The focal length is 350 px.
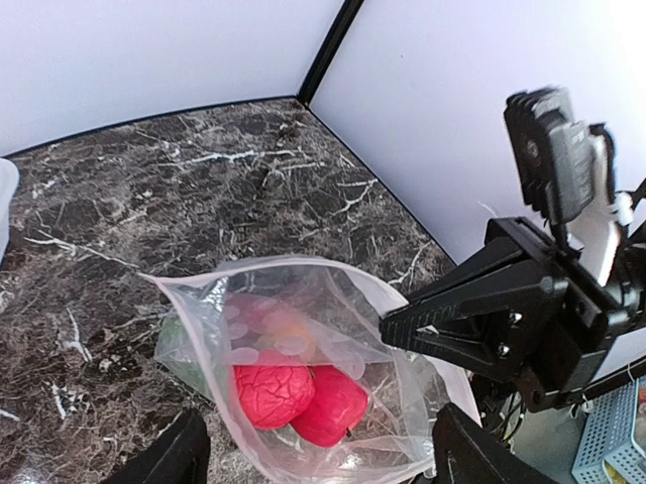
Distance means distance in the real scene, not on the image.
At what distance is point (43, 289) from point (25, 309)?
0.111ft

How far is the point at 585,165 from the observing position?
4.11 inches

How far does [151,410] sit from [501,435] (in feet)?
1.727

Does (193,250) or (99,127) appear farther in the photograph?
(99,127)

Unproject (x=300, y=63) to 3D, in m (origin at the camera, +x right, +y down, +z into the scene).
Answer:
(-0.034, -0.434, 0.756)

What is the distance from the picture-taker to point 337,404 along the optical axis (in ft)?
0.869

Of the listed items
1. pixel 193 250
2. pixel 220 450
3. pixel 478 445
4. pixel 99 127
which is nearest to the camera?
pixel 478 445

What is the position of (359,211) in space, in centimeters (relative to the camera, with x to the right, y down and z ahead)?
(8.5, -6.0, 64.1)

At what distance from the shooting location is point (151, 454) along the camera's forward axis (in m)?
0.064

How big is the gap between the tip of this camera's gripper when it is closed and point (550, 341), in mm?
118

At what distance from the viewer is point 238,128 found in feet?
2.101

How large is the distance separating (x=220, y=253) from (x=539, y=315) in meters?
0.405

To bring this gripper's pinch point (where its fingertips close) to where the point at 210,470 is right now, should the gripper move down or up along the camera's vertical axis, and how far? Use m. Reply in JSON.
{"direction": "down", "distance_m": 0.184}

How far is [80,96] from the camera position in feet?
1.446

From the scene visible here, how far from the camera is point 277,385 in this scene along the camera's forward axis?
9.36 inches

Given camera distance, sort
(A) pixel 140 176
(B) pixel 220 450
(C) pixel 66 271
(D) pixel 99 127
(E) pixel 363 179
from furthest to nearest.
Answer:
(E) pixel 363 179 > (D) pixel 99 127 > (A) pixel 140 176 > (C) pixel 66 271 > (B) pixel 220 450

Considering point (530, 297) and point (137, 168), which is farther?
point (137, 168)

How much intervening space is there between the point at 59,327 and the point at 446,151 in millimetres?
729

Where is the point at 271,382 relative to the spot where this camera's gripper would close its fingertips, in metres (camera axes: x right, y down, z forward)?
(-0.034, 0.047, 0.145)

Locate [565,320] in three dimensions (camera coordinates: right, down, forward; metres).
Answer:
(0.116, 0.035, 0.128)

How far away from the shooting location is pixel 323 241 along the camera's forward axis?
1.827ft

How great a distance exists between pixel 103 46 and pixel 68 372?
463mm

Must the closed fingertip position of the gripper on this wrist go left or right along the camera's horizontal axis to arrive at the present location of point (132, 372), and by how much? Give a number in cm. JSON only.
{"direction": "left", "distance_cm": 20.1}

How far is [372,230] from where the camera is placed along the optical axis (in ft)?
2.041

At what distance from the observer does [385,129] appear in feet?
2.468

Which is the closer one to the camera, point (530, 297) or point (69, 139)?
point (530, 297)

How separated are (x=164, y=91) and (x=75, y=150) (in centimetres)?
20.4
